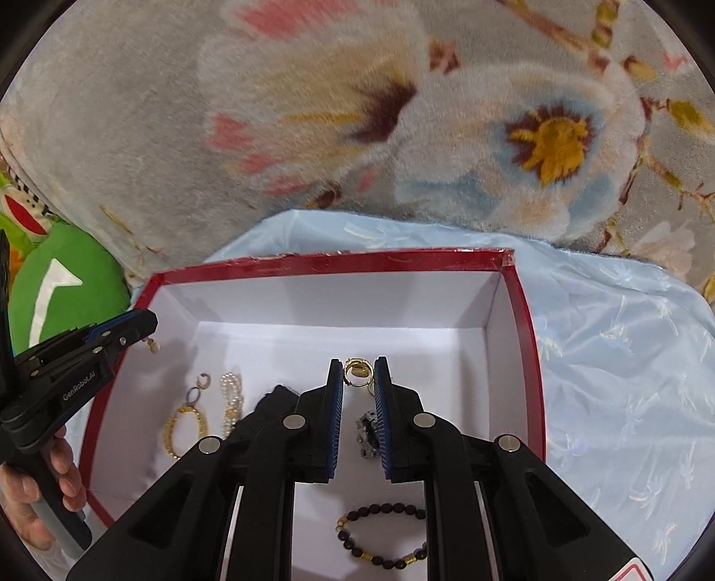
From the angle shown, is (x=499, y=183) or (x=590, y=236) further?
(x=590, y=236)

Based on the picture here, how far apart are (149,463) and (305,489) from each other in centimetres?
19.1

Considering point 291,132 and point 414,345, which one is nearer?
point 291,132

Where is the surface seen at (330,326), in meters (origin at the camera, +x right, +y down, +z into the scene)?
(-0.026, 0.023, 0.249)

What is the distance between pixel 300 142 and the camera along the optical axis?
6.89 inches

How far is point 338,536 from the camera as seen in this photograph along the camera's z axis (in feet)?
0.464

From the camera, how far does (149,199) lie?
0.229m

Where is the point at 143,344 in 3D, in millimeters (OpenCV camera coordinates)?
(-222, 46, 219)

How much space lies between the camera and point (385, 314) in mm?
221

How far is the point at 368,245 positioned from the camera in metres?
0.207

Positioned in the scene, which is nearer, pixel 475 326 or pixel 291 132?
pixel 291 132

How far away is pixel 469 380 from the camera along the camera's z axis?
0.636 feet

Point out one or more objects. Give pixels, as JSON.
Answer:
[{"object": "gold hoop earring", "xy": [186, 425]}, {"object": "dark beaded bracelet", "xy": [382, 534]}, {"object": "gold ring", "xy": [359, 371]}, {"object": "light blue sheet", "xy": [626, 380]}]

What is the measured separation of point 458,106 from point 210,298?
10.57 inches

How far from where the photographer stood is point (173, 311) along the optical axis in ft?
0.855

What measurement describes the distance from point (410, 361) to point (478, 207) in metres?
0.139

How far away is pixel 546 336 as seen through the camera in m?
0.187

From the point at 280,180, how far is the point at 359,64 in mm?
118
